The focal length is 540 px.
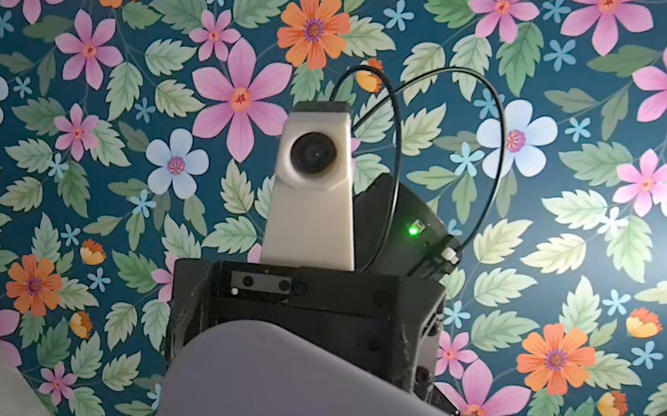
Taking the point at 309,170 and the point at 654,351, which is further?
the point at 654,351

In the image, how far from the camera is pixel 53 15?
2.320 ft

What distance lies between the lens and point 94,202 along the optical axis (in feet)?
2.345

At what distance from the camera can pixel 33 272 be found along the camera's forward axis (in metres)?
0.698

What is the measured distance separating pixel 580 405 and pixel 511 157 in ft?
1.037

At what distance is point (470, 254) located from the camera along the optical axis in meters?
0.794

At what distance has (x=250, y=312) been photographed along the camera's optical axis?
30.1 cm

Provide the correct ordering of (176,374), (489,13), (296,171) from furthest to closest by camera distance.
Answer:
(489,13) → (296,171) → (176,374)

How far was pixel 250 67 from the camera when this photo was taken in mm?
752

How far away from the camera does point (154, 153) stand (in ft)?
2.393

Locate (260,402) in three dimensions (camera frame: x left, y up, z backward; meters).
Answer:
(0.013, -0.035, -0.101)

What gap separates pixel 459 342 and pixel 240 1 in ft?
1.682

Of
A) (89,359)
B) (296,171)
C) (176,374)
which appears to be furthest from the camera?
(89,359)

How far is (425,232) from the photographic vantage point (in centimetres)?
37.7

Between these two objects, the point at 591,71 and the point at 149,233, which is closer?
the point at 149,233

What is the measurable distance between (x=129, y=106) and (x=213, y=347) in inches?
25.22

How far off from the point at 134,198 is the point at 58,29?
24.4 centimetres

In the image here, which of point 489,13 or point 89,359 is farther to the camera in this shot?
point 489,13

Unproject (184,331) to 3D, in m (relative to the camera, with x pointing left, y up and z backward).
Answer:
(0.068, -0.053, -0.240)

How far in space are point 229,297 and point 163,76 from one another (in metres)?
0.513

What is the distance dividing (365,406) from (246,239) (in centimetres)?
66.9

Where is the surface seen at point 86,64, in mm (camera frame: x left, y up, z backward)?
(338, 193, -714)

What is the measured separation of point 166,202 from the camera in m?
0.732
